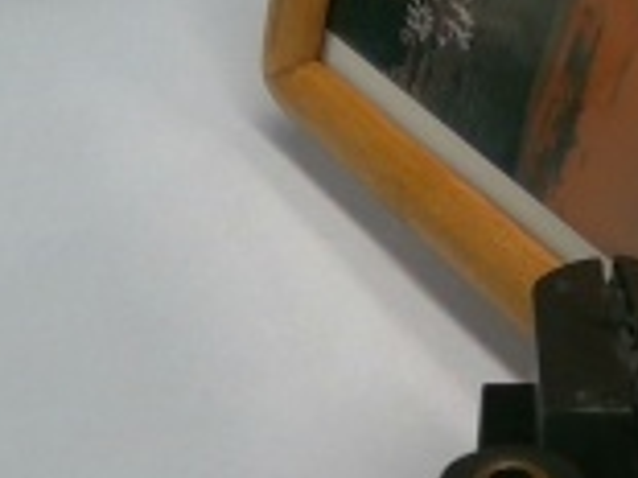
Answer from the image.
### What distance is the point at (170, 459) from the camera at? (in inches)
6.1 inches

### Need depth of the point at (446, 405) from the camera. (in inches)
5.8 inches

### depth from camera for the point at (578, 121)
(in inches)
5.0 inches

### How far off is the point at (397, 224) from whoever took this picture? (in inches)
6.9 inches

### What's the camera's distance to the point at (471, 393)? (in inches)
5.9 inches

